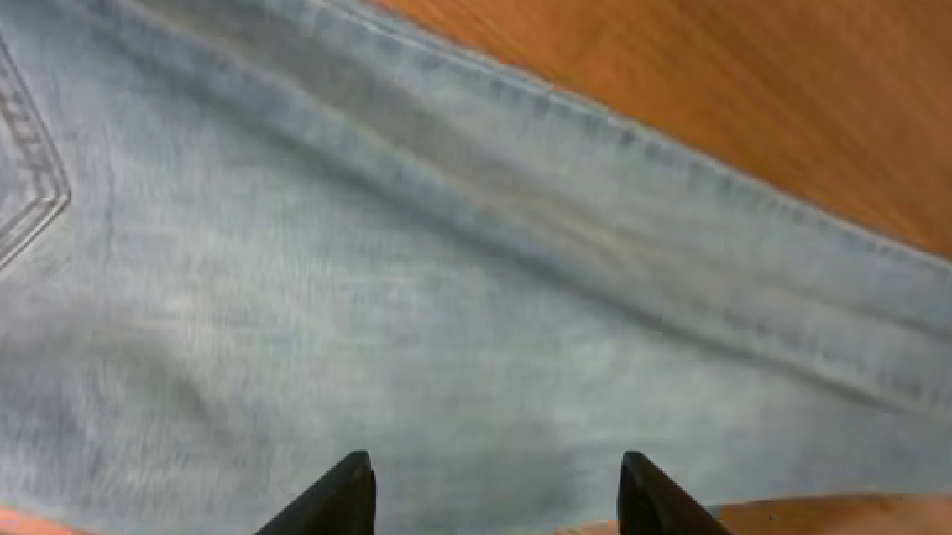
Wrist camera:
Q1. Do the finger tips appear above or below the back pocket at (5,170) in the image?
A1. below

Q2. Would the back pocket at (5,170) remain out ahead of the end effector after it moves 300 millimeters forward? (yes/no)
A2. no

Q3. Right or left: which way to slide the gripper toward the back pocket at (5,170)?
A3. left

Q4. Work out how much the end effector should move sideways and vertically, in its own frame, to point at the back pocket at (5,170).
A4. 180 millimeters left; 24 millimeters up

